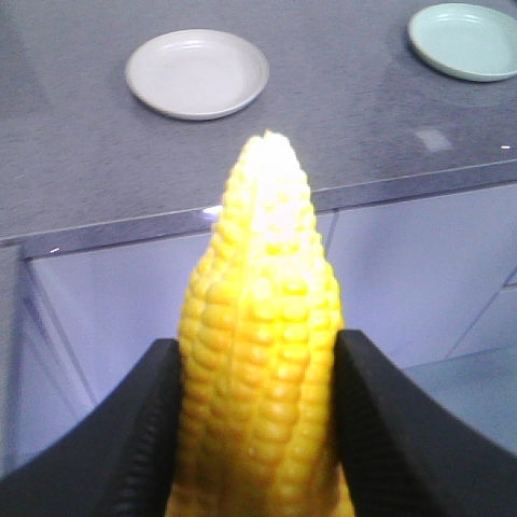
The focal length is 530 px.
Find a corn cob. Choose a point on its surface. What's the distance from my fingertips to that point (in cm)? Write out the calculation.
Where the fingertips would meet: pixel (258, 367), depth ≈ 12.0 cm
Corn cob: pixel (261, 312), depth ≈ 10.4 cm
Ahead = object depth - fingertip depth = 10.4 - 12.0 = -1.6 cm
Right of the fingertips ≈ 0.1 cm
Down from the fingertips ≈ -1.5 cm
Straight-line distance = √(ahead² + right² + down²) = √((-1.6)² + 0.1² + (-1.5)²) = 2.2 cm
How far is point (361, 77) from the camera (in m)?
0.819
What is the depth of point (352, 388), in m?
0.100
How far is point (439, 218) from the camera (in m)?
0.830
